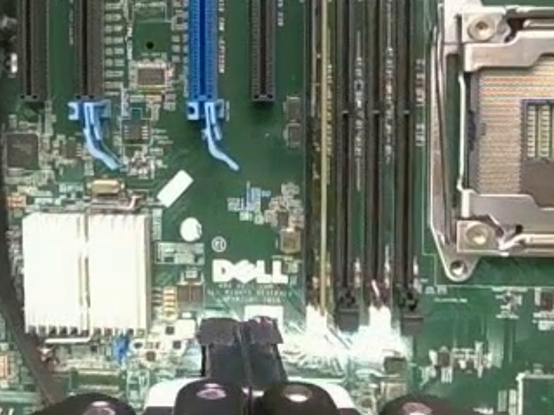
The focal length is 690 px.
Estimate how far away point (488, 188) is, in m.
0.230
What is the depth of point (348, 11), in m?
0.233
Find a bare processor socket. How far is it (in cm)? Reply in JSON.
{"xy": [544, 124], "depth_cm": 22.8}
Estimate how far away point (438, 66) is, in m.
0.221
